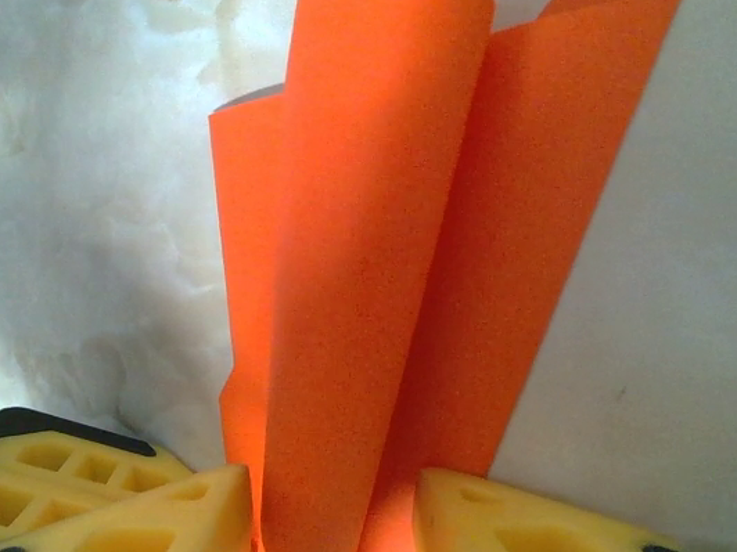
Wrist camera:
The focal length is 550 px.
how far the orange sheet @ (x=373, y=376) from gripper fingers around 2.7 centimeters
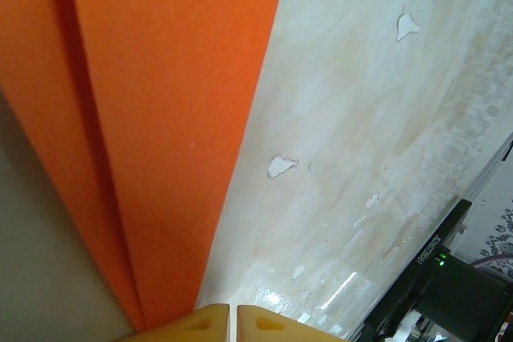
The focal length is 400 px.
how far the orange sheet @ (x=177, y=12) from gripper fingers around 7.2 centimeters
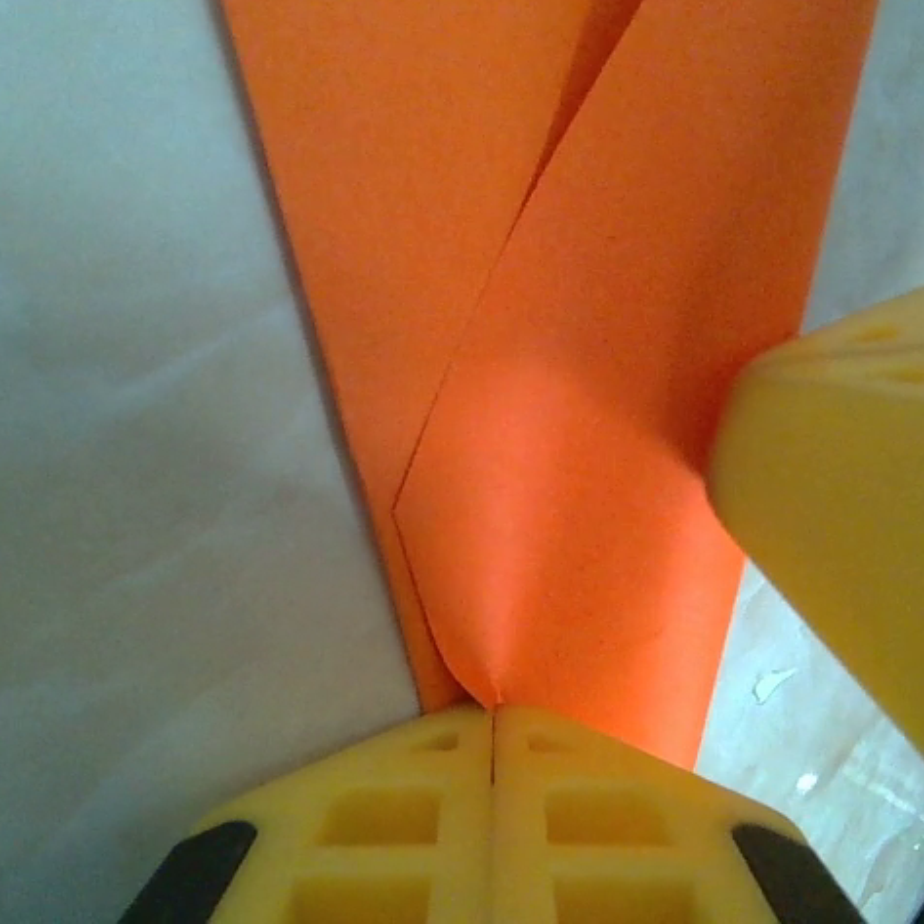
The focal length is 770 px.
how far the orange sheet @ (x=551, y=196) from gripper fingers around 6.3 centimeters
